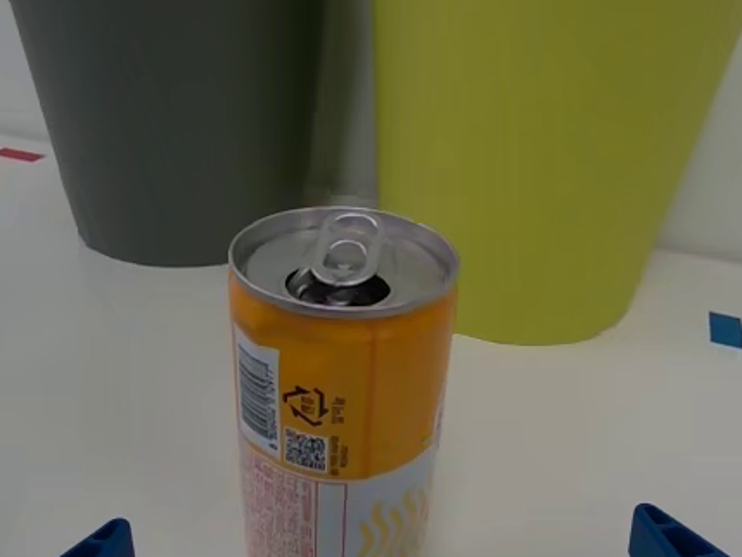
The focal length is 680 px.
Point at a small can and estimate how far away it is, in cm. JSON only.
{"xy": [339, 438], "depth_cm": 14.5}
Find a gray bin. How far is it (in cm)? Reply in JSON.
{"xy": [170, 42], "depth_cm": 34.3}
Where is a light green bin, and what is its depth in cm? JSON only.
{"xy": [557, 76], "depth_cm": 28.6}
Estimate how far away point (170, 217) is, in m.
0.402
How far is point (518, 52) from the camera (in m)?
0.283
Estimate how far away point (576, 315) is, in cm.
36.7
